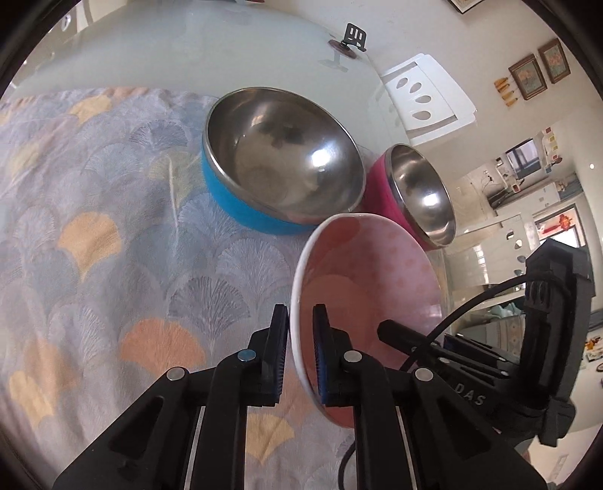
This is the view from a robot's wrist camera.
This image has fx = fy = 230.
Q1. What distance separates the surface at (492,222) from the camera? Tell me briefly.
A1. I'd estimate 74.3 cm.

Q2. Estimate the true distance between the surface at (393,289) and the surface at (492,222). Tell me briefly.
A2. ~95.3 cm

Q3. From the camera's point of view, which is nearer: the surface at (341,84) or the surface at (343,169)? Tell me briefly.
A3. The surface at (343,169) sits closer.

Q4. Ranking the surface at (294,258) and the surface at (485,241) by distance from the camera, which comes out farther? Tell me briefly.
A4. Farther: the surface at (485,241)

